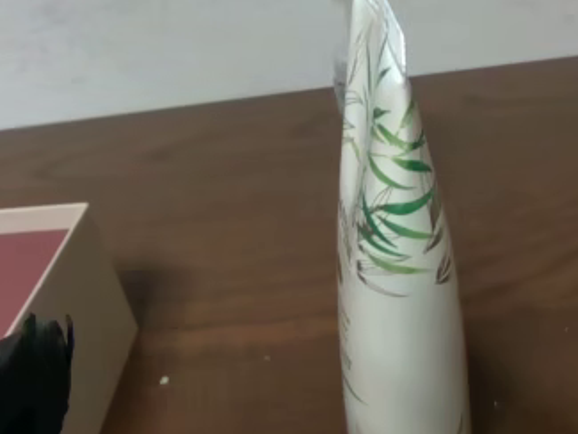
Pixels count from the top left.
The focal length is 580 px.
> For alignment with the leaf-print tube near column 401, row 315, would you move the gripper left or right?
Right
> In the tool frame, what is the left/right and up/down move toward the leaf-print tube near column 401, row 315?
Right 0.6 in and down 1.8 in
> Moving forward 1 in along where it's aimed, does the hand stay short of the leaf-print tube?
Yes
